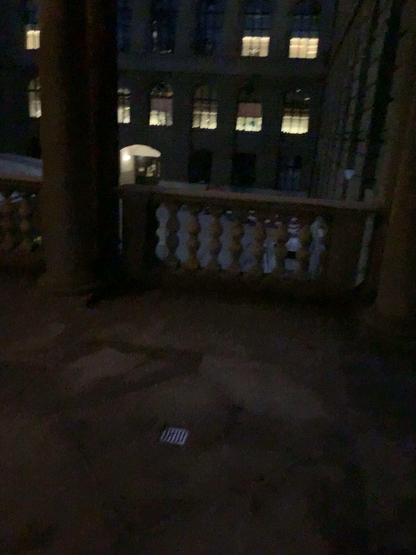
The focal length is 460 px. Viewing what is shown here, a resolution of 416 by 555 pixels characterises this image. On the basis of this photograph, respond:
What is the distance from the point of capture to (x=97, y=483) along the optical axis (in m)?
2.11

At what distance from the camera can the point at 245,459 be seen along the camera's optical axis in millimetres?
2322

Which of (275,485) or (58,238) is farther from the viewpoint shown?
(58,238)

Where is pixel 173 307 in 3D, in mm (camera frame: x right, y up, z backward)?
(-310, -334, -4215)

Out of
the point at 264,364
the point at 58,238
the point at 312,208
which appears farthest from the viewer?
the point at 312,208

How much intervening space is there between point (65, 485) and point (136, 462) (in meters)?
0.35

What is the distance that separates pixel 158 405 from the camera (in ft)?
9.06

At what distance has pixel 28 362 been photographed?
3148 millimetres

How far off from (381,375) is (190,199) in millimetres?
2379

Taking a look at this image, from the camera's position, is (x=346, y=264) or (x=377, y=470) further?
(x=346, y=264)

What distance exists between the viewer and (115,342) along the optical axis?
3486mm

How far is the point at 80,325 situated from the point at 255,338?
143cm

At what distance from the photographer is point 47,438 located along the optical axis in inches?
94.3

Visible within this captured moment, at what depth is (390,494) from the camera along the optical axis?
213 cm

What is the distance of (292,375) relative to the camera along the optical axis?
10.4 feet

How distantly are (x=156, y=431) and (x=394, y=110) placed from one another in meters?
3.36

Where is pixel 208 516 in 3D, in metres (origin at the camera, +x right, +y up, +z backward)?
(0.00, -1.04, -1.96)

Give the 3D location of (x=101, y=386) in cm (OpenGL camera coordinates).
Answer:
(-67, -73, -292)

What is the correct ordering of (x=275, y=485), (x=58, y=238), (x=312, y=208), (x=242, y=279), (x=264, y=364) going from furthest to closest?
(x=242, y=279)
(x=312, y=208)
(x=58, y=238)
(x=264, y=364)
(x=275, y=485)

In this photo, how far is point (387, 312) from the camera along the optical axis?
3734 millimetres

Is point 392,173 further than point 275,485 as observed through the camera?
Yes

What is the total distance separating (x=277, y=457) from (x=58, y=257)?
8.68 ft

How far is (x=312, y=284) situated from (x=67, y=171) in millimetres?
2517
